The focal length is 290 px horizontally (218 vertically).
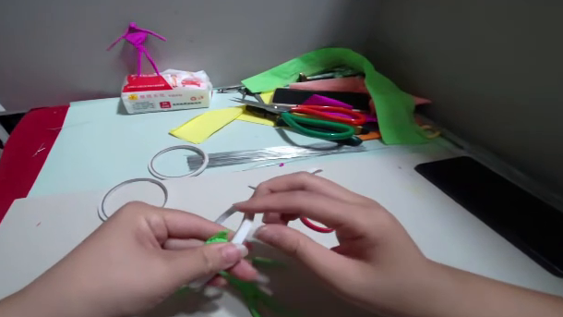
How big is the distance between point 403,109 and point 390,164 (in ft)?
0.466

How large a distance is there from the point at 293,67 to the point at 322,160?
31.4 centimetres

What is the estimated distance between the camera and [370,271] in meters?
0.189

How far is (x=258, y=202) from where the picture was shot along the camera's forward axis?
203 millimetres

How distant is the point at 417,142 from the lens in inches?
18.76

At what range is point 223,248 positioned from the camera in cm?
18.5

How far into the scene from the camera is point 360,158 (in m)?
0.435

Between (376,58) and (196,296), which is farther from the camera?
(376,58)

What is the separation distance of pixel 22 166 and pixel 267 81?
1.610ft

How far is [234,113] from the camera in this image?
1.663 ft

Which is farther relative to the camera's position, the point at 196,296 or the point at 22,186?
the point at 22,186

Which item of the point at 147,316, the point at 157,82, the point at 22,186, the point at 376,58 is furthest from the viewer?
the point at 376,58

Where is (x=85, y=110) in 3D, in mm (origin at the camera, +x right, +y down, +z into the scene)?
(-380, -121, 479)

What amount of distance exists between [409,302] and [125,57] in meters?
0.571

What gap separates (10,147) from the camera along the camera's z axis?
1.316 ft

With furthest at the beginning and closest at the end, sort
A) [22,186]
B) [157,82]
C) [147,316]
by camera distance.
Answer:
[157,82], [22,186], [147,316]

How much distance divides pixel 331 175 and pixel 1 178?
0.475m

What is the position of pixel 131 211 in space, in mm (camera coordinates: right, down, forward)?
(-92, 45, 166)

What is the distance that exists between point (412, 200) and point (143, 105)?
17.43 inches

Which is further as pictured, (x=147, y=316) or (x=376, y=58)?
(x=376, y=58)

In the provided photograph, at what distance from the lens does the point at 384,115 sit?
0.488 meters

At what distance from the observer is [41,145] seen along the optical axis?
1.305ft

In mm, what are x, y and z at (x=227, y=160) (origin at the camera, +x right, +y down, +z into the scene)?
(-77, 4, 410)
